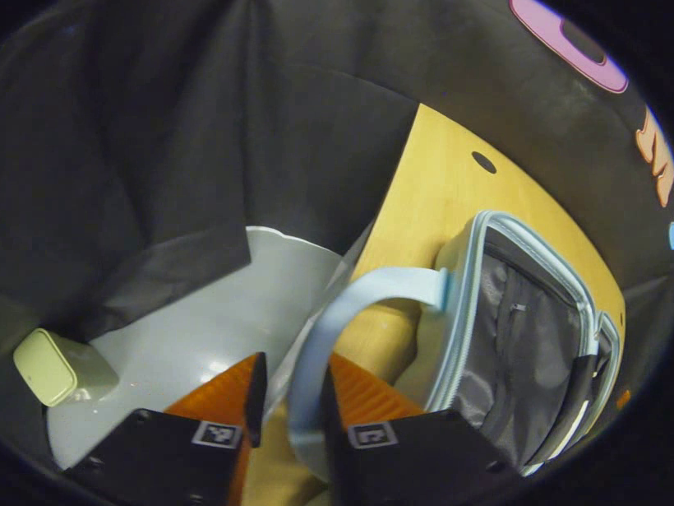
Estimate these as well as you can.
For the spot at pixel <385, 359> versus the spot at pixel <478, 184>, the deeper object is the spot at pixel <478, 184>.
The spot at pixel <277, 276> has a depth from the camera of 85.5 cm.
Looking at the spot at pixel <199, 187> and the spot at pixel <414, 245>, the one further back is the spot at pixel <199, 187>.
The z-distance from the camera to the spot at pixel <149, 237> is 49.8 cm.
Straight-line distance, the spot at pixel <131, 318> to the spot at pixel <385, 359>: 78.9 cm.
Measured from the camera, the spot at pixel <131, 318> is 59.1 cm away.
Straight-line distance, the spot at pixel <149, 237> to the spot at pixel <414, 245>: 57.3 cm.
